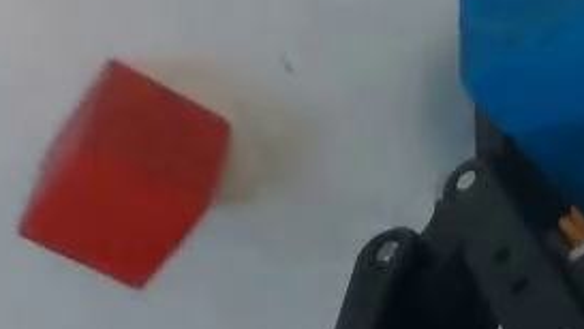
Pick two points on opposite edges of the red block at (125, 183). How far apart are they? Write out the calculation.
True size ≈ 6.7 cm
Edge pixels: (83, 262), (174, 93)
Apparent size = √((174 − 83)² + (262 − 93)²) = 192 px
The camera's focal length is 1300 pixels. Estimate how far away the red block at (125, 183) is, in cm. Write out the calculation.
Depth = focal length × true size ÷ apparent size = 1300 × 6.7 ÷ 192 = 45.4 cm
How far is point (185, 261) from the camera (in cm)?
51.9
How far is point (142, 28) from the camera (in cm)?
44.7
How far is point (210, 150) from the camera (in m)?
0.457
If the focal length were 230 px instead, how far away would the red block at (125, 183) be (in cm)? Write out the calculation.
Depth = focal length × true size ÷ apparent size = 230 × 6.7 ÷ 192 = 8.0 cm
